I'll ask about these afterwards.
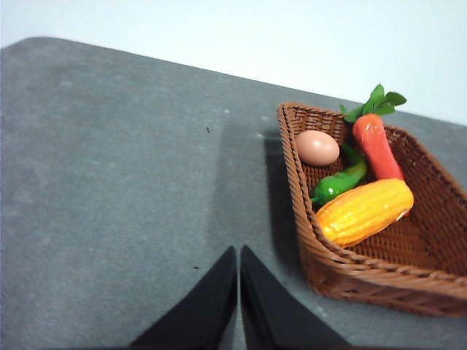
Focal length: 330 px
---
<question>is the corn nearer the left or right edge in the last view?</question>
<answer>right</answer>
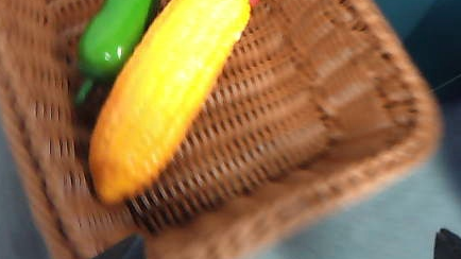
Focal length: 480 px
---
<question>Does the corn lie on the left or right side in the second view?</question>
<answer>left</answer>
